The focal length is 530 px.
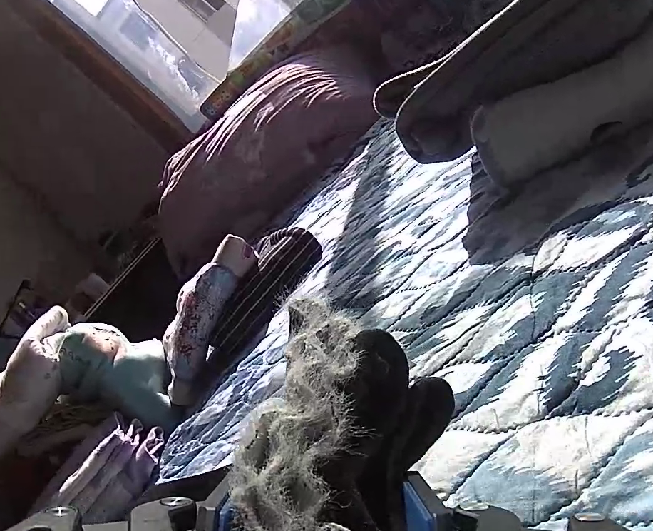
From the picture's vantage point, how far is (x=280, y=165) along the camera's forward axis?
129.9cm

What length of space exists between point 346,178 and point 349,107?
35.6 cm

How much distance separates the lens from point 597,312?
8.19 inches

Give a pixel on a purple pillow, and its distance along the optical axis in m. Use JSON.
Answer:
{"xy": [274, 138], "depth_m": 1.286}

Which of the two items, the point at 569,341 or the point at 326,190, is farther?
the point at 326,190

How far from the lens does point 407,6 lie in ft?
5.130

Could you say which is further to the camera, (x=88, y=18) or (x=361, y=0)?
(x=88, y=18)

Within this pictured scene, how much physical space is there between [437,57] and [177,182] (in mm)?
806

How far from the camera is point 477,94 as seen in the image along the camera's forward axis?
1.223 feet

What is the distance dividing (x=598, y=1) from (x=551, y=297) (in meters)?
0.210

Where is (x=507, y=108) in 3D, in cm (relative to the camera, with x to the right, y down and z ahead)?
(12.1, -11.1, 33.8)

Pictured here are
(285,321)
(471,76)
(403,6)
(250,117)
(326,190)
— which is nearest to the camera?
(471,76)

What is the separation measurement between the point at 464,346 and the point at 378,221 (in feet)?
0.937

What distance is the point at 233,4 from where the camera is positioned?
1.703 meters

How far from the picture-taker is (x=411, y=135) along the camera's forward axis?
0.419 m

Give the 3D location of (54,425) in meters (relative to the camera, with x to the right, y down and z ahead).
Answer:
(-0.344, 0.189, 0.585)

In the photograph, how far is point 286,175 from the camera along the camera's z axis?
4.290 feet

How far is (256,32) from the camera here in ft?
5.646
